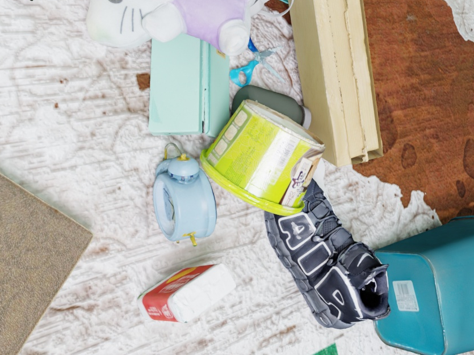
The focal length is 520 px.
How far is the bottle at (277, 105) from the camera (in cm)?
73.9
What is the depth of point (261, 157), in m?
0.602
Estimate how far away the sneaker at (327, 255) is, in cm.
71.3
